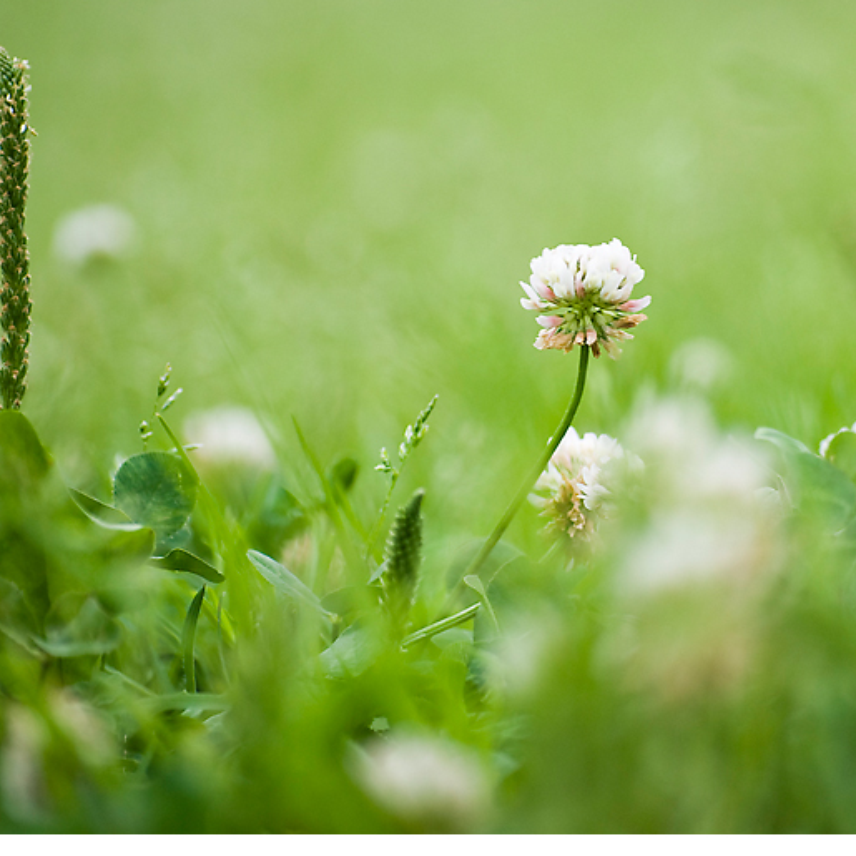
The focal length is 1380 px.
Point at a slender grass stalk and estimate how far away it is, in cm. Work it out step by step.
Pixel: (12, 225)
Edges: (5, 49), (15, 408)
Apparent size = sqrt((15 - 5)**2 + (408 - 49)**2) = 359 px
Physical size ~ 5.7 cm
Depth = focal length * physical size / apparent size = 1380 * 5.7 / 359 = 21.9 cm
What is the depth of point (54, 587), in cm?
21.4
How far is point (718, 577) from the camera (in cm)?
14.9
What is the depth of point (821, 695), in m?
0.160
